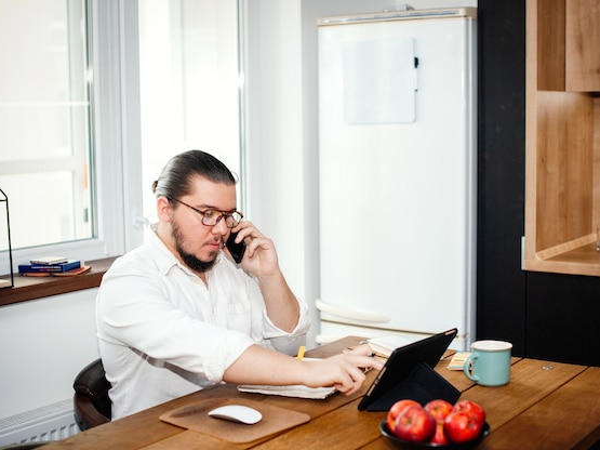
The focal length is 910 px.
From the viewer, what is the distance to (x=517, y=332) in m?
3.58

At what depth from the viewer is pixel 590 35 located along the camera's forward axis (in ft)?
11.6

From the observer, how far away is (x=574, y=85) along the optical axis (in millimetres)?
3604

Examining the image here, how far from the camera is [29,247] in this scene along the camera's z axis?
123 inches

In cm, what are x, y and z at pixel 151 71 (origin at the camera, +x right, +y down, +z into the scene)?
(-58, -60, 357)

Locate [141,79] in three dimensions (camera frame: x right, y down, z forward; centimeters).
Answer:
(-61, -56, 351)

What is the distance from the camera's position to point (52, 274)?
118 inches

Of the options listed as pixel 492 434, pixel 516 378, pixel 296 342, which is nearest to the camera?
pixel 492 434

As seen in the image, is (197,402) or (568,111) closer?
(197,402)

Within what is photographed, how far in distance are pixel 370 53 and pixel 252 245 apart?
4.43 ft

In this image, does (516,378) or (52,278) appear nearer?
(516,378)

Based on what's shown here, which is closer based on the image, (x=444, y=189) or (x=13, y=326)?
(x=13, y=326)

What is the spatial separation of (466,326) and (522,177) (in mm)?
630

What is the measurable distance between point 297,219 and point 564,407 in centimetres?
221

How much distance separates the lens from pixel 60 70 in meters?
3.22

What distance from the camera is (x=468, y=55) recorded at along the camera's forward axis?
3.51 meters

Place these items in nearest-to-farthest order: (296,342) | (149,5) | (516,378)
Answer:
(516,378)
(296,342)
(149,5)

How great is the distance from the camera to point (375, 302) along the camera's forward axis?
3.79m

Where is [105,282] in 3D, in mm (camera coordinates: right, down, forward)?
(-496, 148, 2327)

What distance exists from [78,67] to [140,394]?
1385 millimetres

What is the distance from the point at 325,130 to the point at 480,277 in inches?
35.0

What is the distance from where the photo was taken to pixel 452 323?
3625 mm

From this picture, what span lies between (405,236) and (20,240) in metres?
1.50
